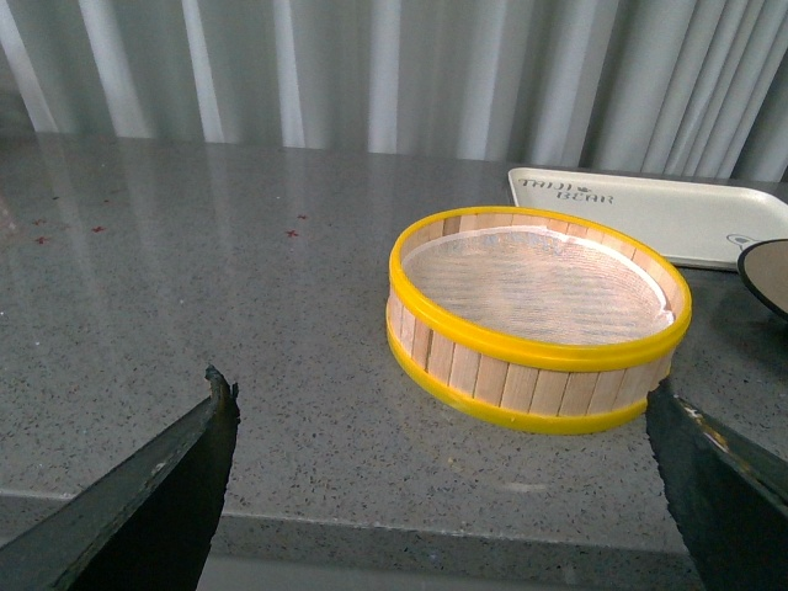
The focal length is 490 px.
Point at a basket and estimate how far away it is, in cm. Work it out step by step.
Pixel: (512, 381)
Opposite edges: (391, 286), (672, 352)
Apparent size = √((672 − 391)² + (352 − 286)²) = 289 px
True size ≈ 18.4 cm
Depth = focal length × true size / apparent size = 490 × 18.4 / 289 = 31.2 cm
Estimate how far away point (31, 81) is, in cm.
77.1
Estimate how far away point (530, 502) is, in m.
0.268
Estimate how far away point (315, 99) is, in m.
0.779
